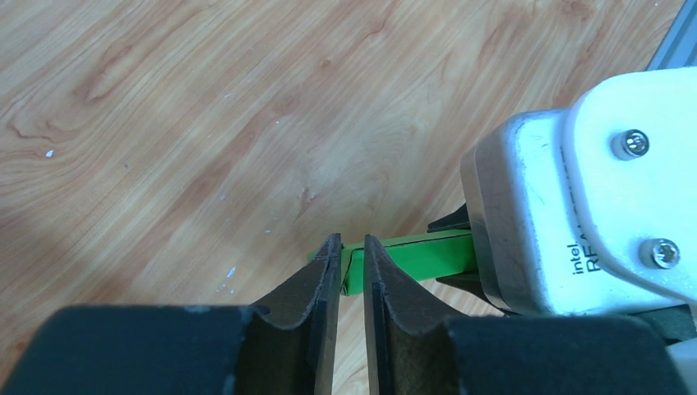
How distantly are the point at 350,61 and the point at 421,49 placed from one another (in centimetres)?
6.9

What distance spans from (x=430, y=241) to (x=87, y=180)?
8.68 inches

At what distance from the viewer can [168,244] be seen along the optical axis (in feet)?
0.790

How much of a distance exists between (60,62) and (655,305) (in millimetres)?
317

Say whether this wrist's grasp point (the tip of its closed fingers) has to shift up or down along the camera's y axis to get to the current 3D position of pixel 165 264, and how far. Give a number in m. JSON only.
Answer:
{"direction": "down", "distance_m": 0.026}

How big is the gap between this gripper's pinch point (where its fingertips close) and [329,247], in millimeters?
23

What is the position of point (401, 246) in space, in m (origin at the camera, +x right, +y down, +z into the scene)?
(0.024, 0.023, 0.183)

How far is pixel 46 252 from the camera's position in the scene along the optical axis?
0.720 feet

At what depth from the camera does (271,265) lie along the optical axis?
26.0cm

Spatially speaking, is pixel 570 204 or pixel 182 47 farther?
pixel 182 47

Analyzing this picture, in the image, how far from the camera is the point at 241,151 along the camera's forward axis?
26.0 cm

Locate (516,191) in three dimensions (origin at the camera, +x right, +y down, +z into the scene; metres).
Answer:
(0.031, -0.002, 0.067)

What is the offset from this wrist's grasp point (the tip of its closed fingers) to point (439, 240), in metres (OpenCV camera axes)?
(0.046, 0.003, 0.038)

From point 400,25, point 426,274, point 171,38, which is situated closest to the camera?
point 426,274

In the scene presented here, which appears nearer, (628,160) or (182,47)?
(628,160)

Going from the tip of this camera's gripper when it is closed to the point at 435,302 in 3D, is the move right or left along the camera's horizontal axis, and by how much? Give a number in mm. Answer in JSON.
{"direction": "right", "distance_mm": 20}

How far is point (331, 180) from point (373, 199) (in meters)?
0.038

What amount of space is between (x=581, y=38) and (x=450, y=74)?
0.176 meters

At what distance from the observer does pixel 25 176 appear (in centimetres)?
21.9

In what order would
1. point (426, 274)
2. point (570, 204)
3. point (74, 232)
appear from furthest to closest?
point (74, 232), point (426, 274), point (570, 204)

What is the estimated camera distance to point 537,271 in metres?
0.065

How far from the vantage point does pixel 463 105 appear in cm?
32.3

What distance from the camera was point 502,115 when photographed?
0.336 m

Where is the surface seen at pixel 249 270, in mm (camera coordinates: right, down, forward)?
(-76, 50, 256)

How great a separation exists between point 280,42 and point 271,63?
0.064 ft

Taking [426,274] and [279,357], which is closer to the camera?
[279,357]

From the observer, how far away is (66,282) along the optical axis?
221mm
